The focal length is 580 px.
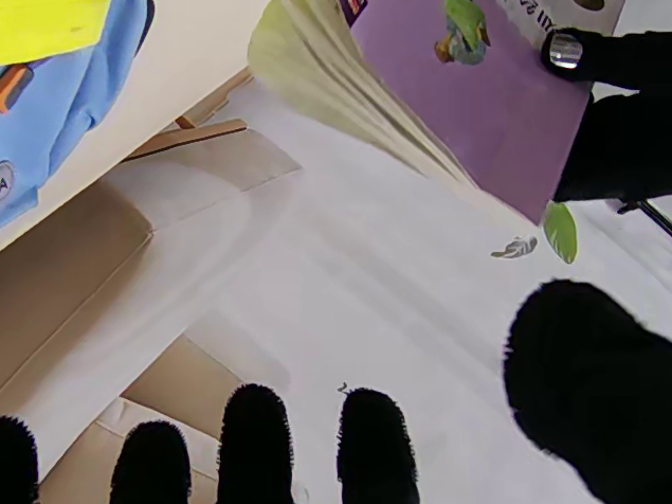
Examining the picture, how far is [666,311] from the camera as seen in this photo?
94.9 cm

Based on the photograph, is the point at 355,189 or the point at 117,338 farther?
the point at 355,189

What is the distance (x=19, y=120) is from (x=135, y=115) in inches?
10.54

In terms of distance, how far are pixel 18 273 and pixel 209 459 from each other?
26.0 cm

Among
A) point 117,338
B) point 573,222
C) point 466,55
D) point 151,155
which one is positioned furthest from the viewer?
point 573,222

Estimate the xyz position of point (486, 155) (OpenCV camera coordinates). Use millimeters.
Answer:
(67, -43, 277)

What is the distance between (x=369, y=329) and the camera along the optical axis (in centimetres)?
68.5

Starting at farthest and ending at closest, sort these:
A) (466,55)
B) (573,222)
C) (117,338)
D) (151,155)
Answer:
(573,222)
(151,155)
(117,338)
(466,55)

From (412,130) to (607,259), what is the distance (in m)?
0.821

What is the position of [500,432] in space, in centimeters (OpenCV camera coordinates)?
(18.8, 21.1, 67.8)

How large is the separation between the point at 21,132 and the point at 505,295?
68.4cm

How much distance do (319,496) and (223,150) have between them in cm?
44.5

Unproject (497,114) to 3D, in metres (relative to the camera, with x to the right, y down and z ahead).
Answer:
(0.075, -0.064, 0.288)

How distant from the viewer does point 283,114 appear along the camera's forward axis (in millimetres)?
846

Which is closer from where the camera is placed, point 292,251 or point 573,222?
point 292,251

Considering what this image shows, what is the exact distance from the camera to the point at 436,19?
0.277m

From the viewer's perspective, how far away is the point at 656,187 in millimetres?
320

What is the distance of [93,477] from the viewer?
47.4 centimetres

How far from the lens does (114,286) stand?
0.576 metres

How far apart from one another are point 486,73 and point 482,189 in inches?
2.37

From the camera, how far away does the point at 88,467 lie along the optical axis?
47.6cm

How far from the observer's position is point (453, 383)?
27.18 inches

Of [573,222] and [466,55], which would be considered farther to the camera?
[573,222]
